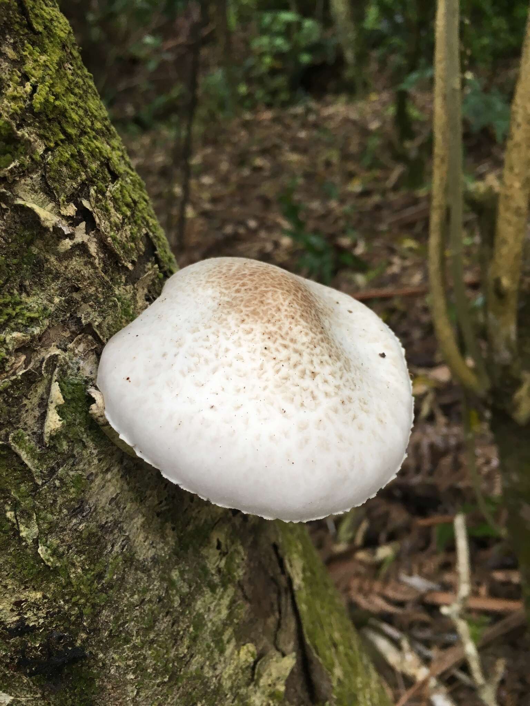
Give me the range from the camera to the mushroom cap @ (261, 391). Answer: 24.7 cm.
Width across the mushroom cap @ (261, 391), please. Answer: Best guess: 11.5 cm.
